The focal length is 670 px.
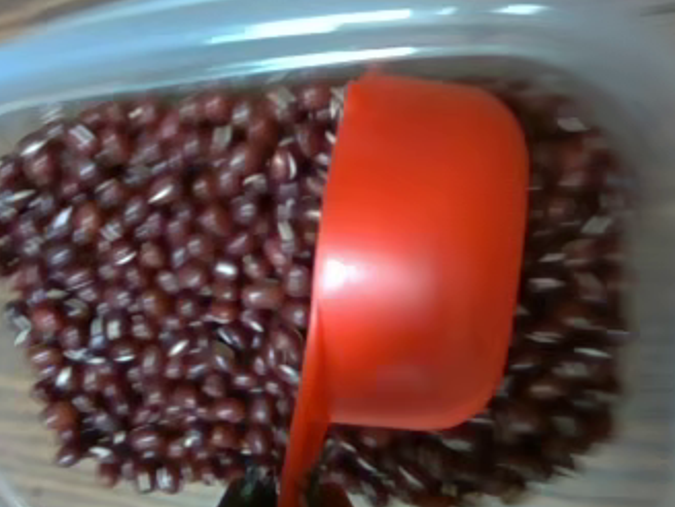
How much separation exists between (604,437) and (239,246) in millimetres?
84

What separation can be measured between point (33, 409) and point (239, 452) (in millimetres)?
108

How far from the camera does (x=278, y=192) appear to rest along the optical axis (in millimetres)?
129

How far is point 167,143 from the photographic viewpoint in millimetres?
132

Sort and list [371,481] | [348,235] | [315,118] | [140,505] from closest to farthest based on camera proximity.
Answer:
[348,235]
[315,118]
[371,481]
[140,505]

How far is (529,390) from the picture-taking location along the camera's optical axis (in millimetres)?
137

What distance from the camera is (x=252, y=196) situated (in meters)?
0.130

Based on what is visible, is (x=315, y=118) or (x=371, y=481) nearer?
(x=315, y=118)

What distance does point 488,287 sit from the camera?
4.11 inches

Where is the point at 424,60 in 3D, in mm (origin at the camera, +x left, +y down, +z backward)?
(-21, -46, -163)

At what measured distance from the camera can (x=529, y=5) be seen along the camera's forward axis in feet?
0.510

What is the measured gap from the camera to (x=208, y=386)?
0.469 ft

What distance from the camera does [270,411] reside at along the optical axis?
14.0 cm

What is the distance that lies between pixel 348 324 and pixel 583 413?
0.065 m

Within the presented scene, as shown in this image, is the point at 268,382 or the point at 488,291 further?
the point at 268,382

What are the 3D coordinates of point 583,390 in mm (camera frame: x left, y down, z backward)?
(-49, 28, -136)

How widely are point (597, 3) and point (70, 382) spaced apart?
5.79 inches

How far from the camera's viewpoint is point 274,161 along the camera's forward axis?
0.415 ft

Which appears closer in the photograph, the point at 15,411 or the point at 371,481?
the point at 371,481

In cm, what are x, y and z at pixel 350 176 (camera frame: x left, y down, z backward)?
(-0.2, -1.2, -10.3)

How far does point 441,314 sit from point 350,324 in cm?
1.4

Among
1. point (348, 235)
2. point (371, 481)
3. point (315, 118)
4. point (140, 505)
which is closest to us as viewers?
point (348, 235)

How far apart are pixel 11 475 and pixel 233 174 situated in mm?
166
